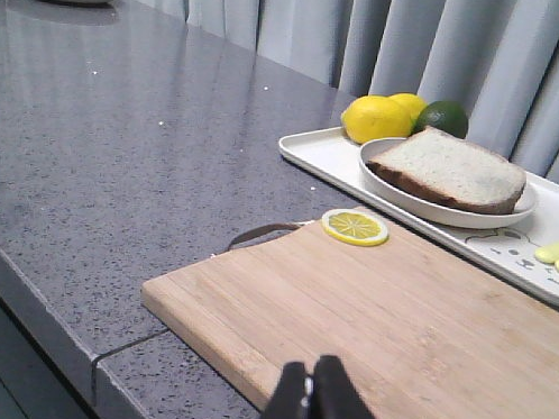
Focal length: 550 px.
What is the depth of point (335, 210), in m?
0.493
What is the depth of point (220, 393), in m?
0.311
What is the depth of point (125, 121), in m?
0.640
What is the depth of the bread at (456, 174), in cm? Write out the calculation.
Real size ≈ 13.9 cm
Endpoints: (390, 148), (518, 199)
Size in pixels = sqrt((518 - 390)^2 + (199 - 148)^2) = 138 px
Distance from the camera = focal length * real size / size in pixels = 550 * 13.9 / 138 = 55.4 cm
